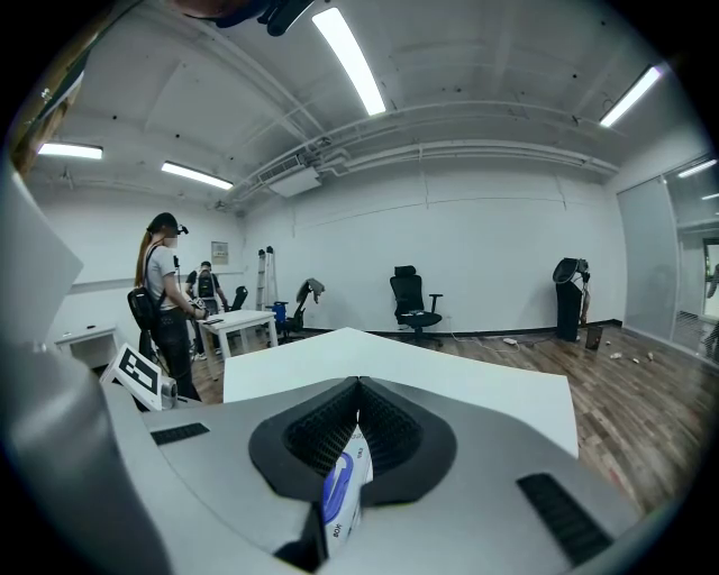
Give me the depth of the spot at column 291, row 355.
Roughly 0.597 m.
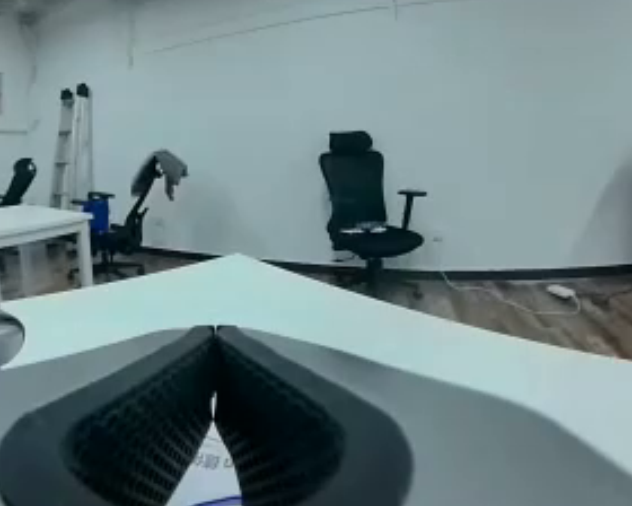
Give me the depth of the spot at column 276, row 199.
Roughly 2.719 m.
